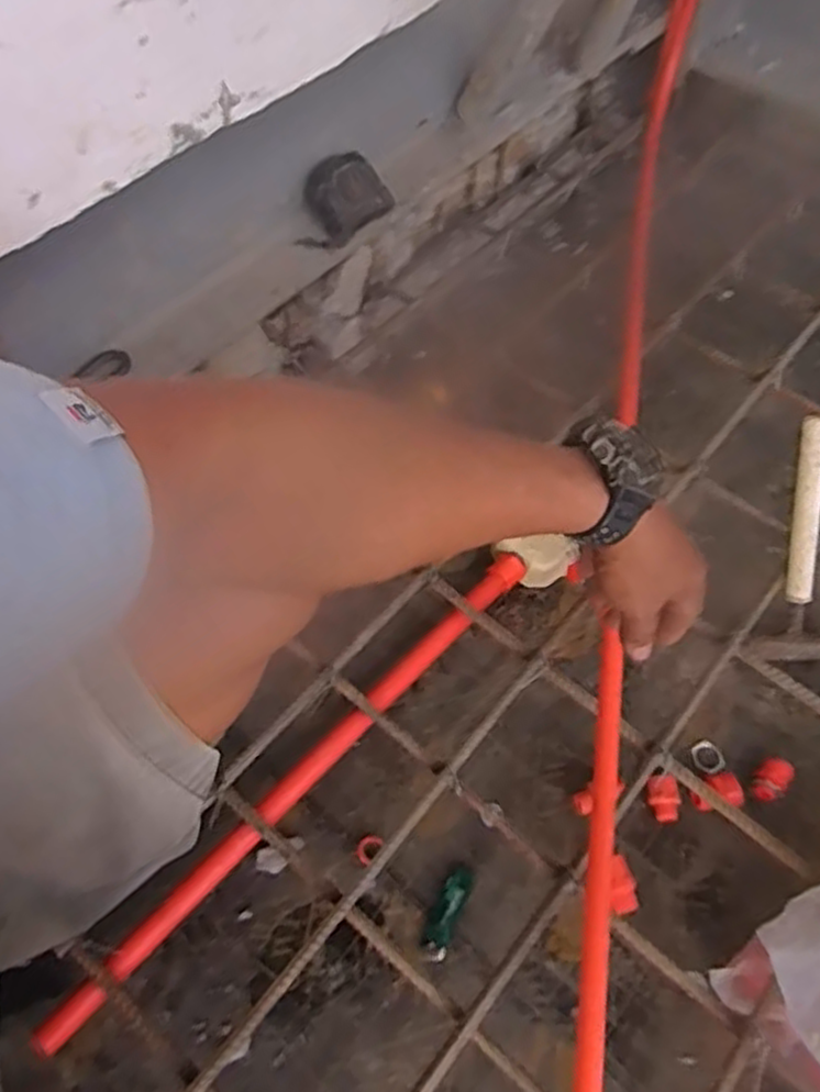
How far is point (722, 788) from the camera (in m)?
0.767
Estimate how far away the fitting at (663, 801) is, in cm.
78.4
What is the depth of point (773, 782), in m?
0.786
